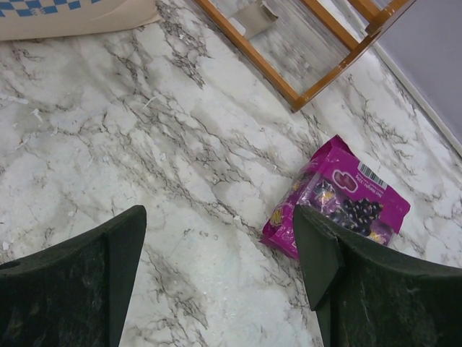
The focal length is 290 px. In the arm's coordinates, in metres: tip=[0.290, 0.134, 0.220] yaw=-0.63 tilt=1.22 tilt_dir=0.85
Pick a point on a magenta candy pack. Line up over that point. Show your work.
Magenta candy pack: at (339, 196)
Going straight down, the gripper lands at: (182, 244)
Gap right in the image: about 0.177 m
Gap up in the image: about 0.052 m
Image right, in the arm's axes = (cos(yaw), sin(yaw)) = (cos(-0.63), sin(-0.63)) = (0.808, -0.589)
Image up, in the arm's axes = (-sin(yaw), cos(yaw)) = (0.589, 0.808)
Move = gap right * image right + gap up * image up = 0.177 * (0.808, -0.589) + 0.052 * (0.589, 0.808) = (0.174, -0.062) m
Goal = tip + move = (0.290, 0.134) + (0.174, -0.062) = (0.464, 0.072) m
Length of the move = sqrt(0.174^2 + (-0.062)^2) = 0.185 m
Lined up before the move (within 0.02 m)? 0.185 >= 0.02, so no
